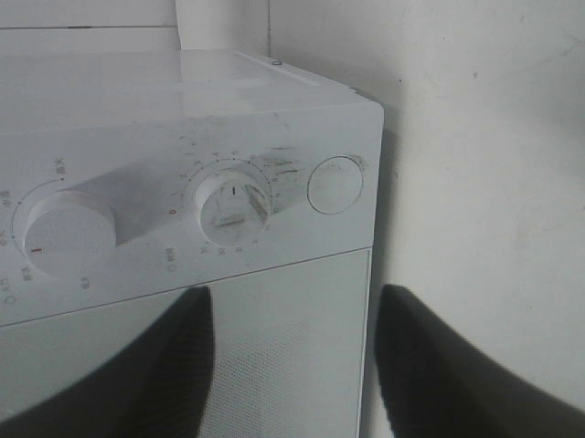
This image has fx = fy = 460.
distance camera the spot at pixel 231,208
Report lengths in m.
It's 0.222 meters away.
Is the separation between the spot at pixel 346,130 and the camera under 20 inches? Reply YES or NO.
YES
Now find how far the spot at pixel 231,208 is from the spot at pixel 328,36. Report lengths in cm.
Around 18.5 centimeters, point to point.
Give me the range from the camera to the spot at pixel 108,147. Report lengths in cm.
20.7 centimeters or so.
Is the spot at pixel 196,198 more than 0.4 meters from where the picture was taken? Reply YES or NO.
NO
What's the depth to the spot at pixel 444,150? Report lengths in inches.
Somewhere near 9.3 inches.
